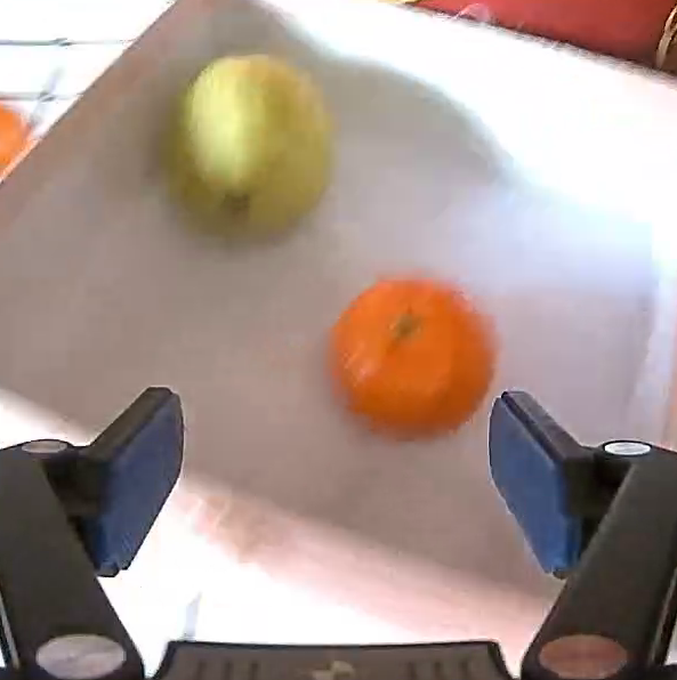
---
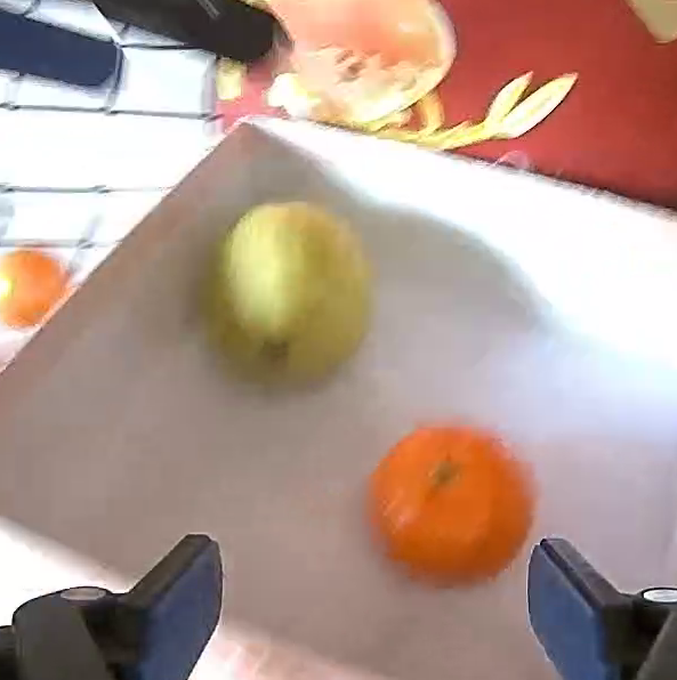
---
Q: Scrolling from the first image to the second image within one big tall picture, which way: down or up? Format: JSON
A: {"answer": "up"}
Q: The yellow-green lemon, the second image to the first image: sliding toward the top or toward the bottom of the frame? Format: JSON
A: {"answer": "toward the top"}
